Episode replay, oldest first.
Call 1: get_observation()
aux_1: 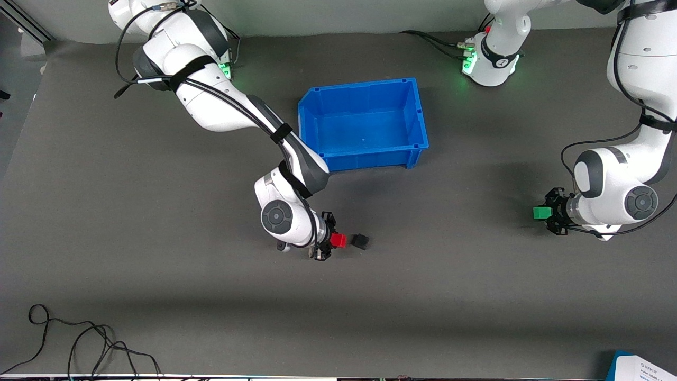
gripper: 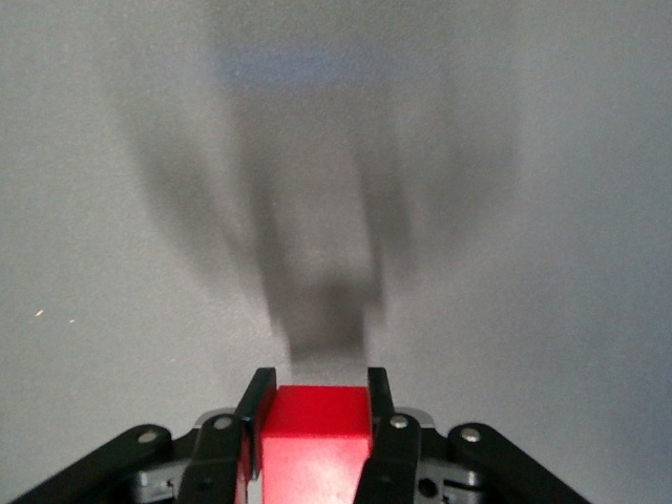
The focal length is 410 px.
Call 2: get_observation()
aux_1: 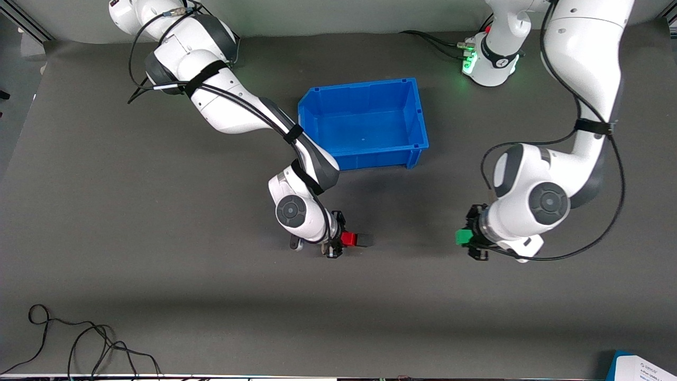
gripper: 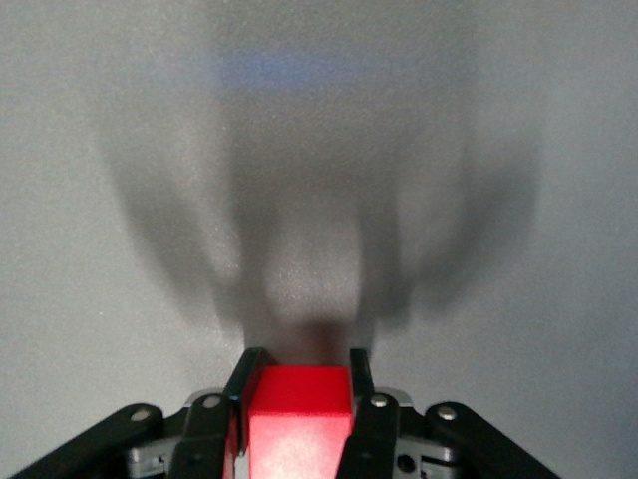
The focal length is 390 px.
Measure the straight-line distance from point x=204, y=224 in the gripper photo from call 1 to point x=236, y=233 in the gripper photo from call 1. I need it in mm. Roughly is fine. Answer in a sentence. It's about 13 mm.
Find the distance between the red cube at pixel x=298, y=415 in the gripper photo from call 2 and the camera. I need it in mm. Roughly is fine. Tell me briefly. Estimated at 124 mm.
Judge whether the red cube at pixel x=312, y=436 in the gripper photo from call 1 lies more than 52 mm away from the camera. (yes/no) Yes.
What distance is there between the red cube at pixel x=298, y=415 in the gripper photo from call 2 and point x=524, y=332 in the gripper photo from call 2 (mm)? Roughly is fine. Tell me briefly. Looks like 99 mm.
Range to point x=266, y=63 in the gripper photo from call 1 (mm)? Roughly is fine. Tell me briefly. Roughly 139 mm from the viewpoint.
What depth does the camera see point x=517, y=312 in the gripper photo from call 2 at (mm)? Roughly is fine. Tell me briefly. 154 mm, roughly.
